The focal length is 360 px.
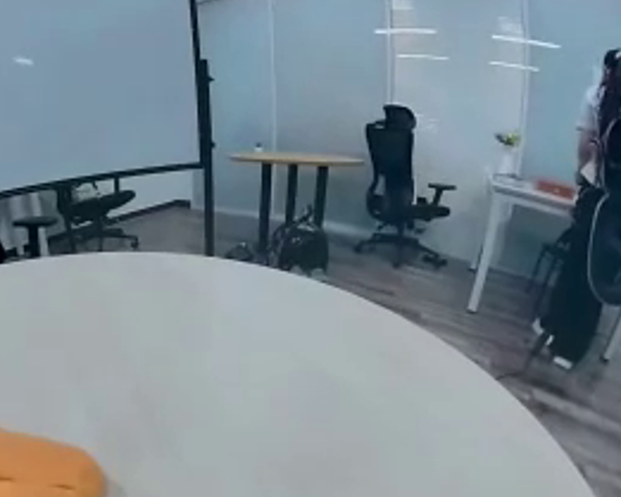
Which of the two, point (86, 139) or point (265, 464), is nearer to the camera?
point (265, 464)

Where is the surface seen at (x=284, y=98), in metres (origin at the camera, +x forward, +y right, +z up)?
(3.680, -0.178, 1.454)

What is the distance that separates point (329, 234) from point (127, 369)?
3456 mm

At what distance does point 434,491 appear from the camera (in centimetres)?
21.8

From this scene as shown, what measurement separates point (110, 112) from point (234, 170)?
10.541 ft

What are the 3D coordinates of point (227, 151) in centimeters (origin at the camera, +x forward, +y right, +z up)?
(403.9, -84.7, 109.2)

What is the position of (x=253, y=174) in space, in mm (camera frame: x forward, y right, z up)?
(3996, -571, 793)

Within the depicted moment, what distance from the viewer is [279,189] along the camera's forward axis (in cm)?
377.2

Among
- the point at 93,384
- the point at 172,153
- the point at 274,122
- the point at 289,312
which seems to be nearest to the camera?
the point at 93,384

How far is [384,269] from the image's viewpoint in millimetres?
2930

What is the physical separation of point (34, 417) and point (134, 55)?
3.355ft

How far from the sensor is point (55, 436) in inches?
7.21

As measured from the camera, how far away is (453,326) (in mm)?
2204

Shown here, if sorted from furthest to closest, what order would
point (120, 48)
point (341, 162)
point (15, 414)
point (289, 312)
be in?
point (341, 162)
point (120, 48)
point (289, 312)
point (15, 414)

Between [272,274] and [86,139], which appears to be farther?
[86,139]

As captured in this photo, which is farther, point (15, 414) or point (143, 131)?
point (143, 131)

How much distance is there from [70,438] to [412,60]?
11.912 feet

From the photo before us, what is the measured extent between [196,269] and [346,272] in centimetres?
228.3

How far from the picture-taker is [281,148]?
3.816 m

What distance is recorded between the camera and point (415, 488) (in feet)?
0.712

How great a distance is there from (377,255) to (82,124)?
2.650 m

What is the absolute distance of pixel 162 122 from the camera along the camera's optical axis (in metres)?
1.018

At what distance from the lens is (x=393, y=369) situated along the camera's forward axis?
343 millimetres
